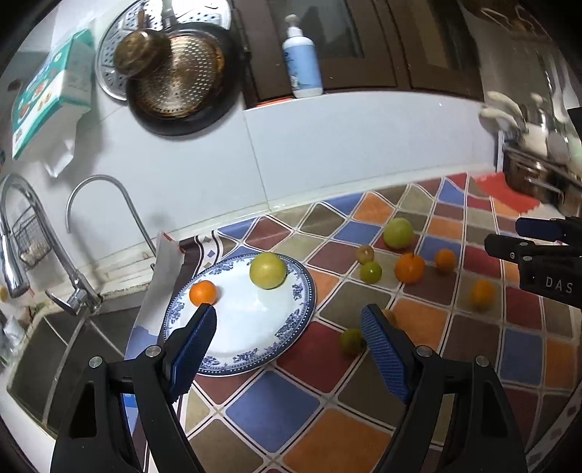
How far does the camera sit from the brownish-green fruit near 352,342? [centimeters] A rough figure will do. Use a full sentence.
The brownish-green fruit near 352,342 is at a depth of 19 cm.
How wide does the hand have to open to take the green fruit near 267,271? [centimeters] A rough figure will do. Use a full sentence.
The span of the green fruit near 267,271 from edge to edge is 5 cm.
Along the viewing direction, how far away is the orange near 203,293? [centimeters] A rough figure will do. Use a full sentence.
The orange near 203,293 lies at roughly 29 cm from the camera.
